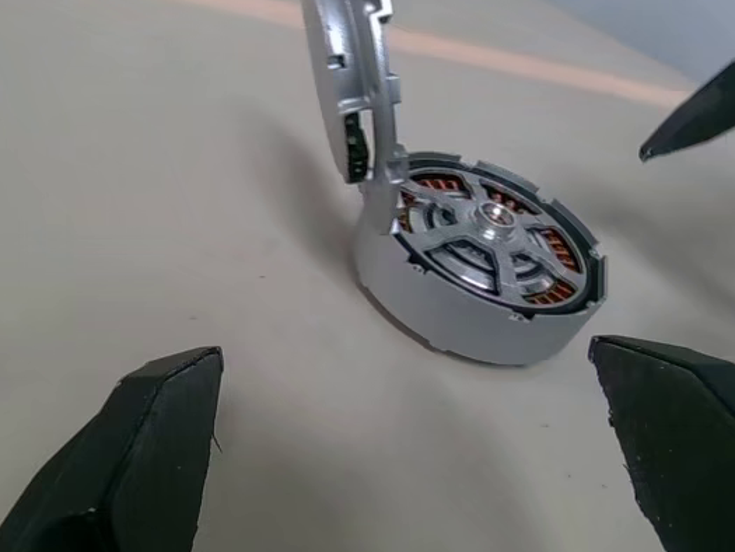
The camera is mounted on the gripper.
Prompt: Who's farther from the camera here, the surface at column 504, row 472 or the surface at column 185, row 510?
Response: surface at column 504, row 472

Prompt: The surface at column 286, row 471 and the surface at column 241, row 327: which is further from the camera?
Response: surface at column 241, row 327

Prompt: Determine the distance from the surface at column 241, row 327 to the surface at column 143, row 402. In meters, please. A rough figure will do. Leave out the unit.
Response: 0.08

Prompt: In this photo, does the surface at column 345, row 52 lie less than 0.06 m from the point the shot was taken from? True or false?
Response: false

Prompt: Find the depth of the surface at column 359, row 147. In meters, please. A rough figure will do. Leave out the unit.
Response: 0.14

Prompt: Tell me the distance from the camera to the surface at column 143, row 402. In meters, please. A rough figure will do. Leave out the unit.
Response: 0.07

